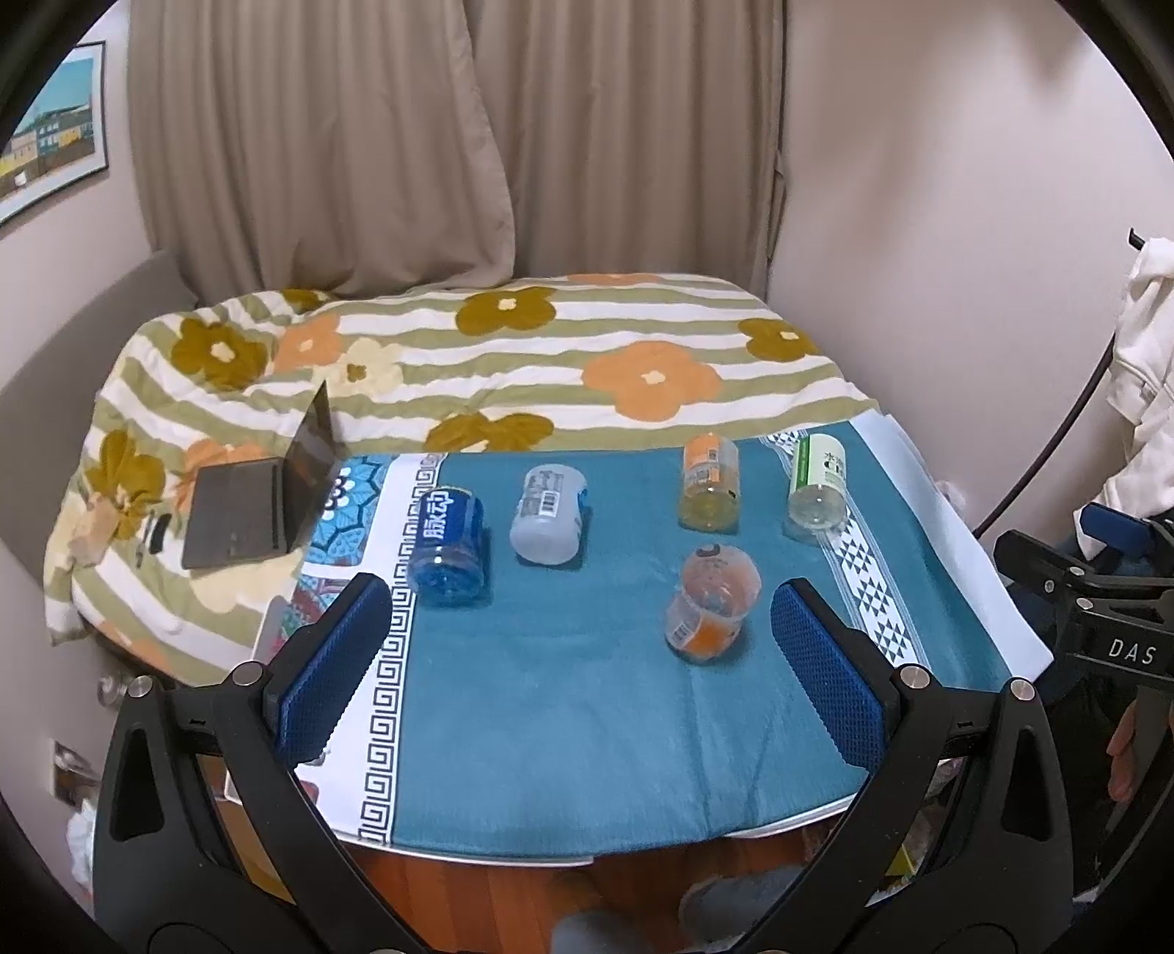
(1) If this photo were mirrored horizontally, which would appear on the left, the open laptop or the orange-labelled cup at (709, 607)?
Solution: the orange-labelled cup
(2) Would a gripper entering from the right border of the photo reach the open laptop sooner than one entering from the left border?
Solution: no
(3) Suppose a cable pulls the yellow-orange cup at (709, 481) and the open laptop toward the lens at the same speed. Does the open laptop arrive first?
Solution: no
(4) Would the open laptop need a longer hook than the orange-labelled cup at (709, 607) to pull it in to the camera?
Solution: yes
